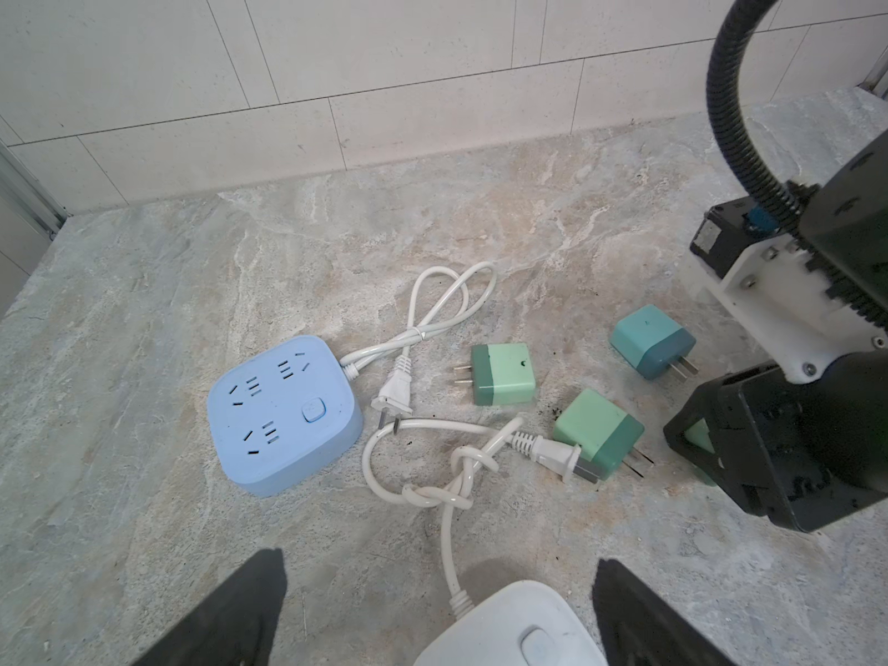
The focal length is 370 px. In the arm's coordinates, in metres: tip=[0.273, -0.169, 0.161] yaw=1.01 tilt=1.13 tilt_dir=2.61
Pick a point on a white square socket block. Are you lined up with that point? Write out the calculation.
White square socket block: at (506, 629)
Spot straight below the gripper: (449, 620)
Gap right in the image ≈ 0.029 m
Gap up in the image ≈ -0.004 m
Image right, in the arm's axes = (cos(yaw), sin(yaw)) = (cos(1.01), sin(1.01)) = (0.532, 0.847)
Image up, in the arm's axes = (-sin(yaw), cos(yaw)) = (-0.847, 0.532)
Move = gap right × image right + gap up × image up = 0.029 × (0.532, 0.847) + (-0.004) × (-0.847, 0.532) = (0.019, 0.022) m
Target = tip + move = (0.273, -0.169) + (0.019, 0.022) = (0.292, -0.147) m
Distance to move = √(0.019² + 0.022²) = 0.029 m
Lined up (within 0.02 m)? 0.029 ≥ 0.02, so no
